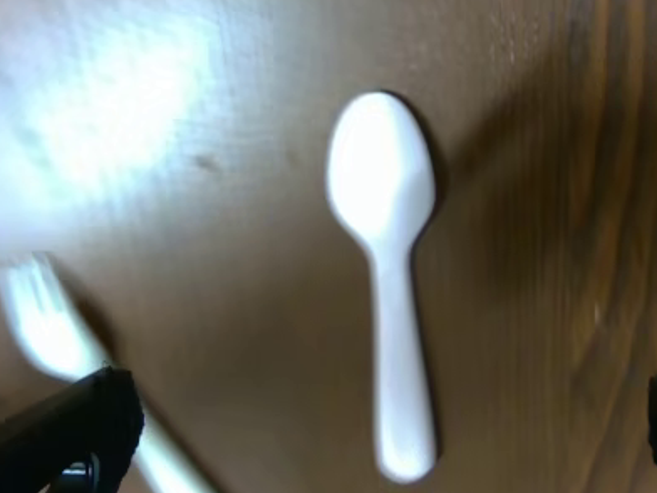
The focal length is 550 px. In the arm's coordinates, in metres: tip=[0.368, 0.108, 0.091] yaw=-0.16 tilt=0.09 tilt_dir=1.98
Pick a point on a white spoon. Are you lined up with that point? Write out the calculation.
White spoon: at (382, 192)
Spot straight below the gripper: (396, 201)
Offset right in the image ≈ -0.006 m
Offset up in the image ≈ 0.003 m
Image right, in the arm's axes = (cos(yaw), sin(yaw)) = (cos(-0.16), sin(-0.16)) = (0.987, -0.159)
Image up, in the arm's axes = (-sin(yaw), cos(yaw)) = (0.159, 0.987)
Move = offset right × image right + offset up × image up = -0.006 × (0.987, -0.159) + 0.003 × (0.159, 0.987) = (-0.005, 0.004) m
New position = tip + move = (0.368, 0.108) + (-0.005, 0.004) = (0.363, 0.112) m
Distance to move = √((-0.005)² + 0.004²) = 0.006 m
Lined up (within 0.02 m)? 0.006 < 0.02, so yes
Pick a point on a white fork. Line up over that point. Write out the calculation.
White fork: at (57, 342)
Spot straight below the gripper: (396, 201)
Offset right in the image ≈ -0.139 m
Offset up in the image ≈ -0.069 m
Image right, in the arm's axes = (cos(yaw), sin(yaw)) = (cos(-0.16), sin(-0.16)) = (0.987, -0.159)
Image up, in the arm's axes = (-sin(yaw), cos(yaw)) = (0.159, 0.987)
Move = offset right × image right + offset up × image up = -0.139 × (0.987, -0.159) + (-0.069) × (0.159, 0.987) = (-0.148, -0.046) m
New position = tip + move = (0.368, 0.108) + (-0.148, -0.046) = (0.220, 0.062) m
Distance to move = √((-0.148)² + (-0.046)²) = 0.155 m
Lined up already (within 0.02 m)? 0.155 ≥ 0.02, so no
